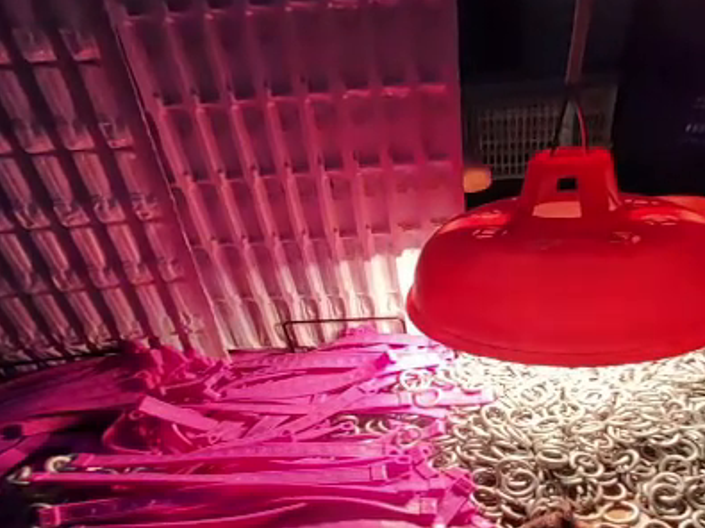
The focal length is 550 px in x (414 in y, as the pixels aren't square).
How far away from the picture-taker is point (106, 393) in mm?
628

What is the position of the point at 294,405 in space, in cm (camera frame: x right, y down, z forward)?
(-6.1, 19.8, 56.9)

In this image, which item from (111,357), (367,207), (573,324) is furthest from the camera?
(111,357)

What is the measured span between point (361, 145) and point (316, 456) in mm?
386

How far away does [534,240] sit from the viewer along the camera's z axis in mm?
388

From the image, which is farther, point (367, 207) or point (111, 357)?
point (111, 357)

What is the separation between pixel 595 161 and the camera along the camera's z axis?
405 mm

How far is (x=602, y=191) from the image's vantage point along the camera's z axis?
39.6 centimetres

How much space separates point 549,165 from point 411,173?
0.197 meters

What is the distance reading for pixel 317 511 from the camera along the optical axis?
0.379m

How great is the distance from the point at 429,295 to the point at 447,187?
213mm

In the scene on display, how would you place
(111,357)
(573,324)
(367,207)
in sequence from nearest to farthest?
(573,324)
(367,207)
(111,357)

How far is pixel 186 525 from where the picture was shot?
14.88 inches

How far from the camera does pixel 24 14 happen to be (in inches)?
19.87

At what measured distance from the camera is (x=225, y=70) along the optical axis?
541 millimetres

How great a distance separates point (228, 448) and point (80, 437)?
23.7 centimetres

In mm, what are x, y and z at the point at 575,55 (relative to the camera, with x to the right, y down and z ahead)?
(144, -175, 376)

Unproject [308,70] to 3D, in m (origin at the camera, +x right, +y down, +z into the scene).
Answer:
(-0.036, -0.222, 0.540)

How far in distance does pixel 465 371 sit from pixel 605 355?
244 millimetres

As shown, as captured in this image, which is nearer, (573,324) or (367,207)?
(573,324)

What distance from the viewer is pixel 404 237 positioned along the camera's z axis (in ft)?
2.000

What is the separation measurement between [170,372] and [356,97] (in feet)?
1.443
